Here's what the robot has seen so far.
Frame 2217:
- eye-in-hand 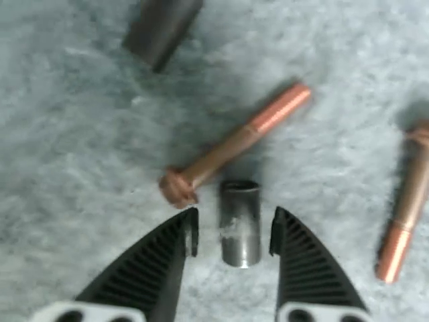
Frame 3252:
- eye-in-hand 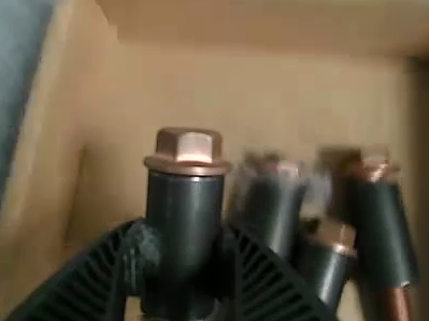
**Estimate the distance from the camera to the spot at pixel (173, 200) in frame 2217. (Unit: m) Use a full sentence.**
The z-distance from the camera to the spot at pixel (173, 200) in frame 2217 is 0.127 meters.

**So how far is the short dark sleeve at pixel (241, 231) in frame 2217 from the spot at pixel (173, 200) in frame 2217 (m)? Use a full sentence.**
A string stretched from the short dark sleeve at pixel (241, 231) in frame 2217 to the spot at pixel (173, 200) in frame 2217 would measure 0.031 meters.

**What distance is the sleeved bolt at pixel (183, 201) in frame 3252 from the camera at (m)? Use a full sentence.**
From the lens, the sleeved bolt at pixel (183, 201) in frame 3252 is about 0.114 meters away.

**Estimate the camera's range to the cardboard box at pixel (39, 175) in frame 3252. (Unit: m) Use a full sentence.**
From the lens, the cardboard box at pixel (39, 175) in frame 3252 is about 0.150 meters away.

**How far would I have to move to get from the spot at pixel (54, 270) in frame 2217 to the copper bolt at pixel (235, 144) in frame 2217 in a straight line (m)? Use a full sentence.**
In the real scene, the spot at pixel (54, 270) in frame 2217 and the copper bolt at pixel (235, 144) in frame 2217 are separated by 0.103 meters, point to point.

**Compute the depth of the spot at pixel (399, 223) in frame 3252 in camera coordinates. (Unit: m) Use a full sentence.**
From where the picture was taken, the spot at pixel (399, 223) in frame 3252 is about 0.162 meters away.

